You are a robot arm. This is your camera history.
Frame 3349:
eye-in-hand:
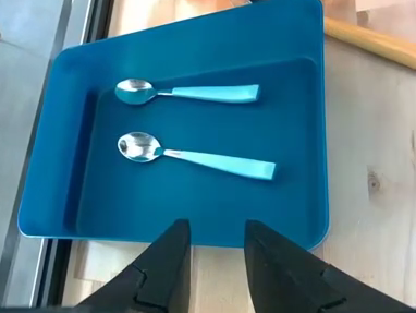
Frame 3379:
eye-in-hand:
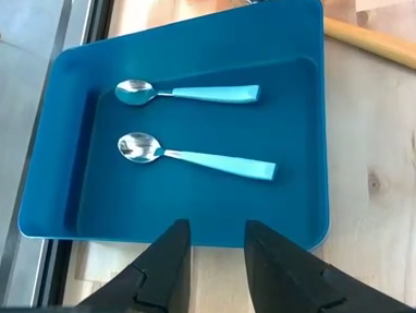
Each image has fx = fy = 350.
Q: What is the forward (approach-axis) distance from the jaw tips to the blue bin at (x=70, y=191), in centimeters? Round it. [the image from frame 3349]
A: 23 cm
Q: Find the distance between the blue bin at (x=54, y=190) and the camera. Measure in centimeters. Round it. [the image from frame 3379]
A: 34 cm
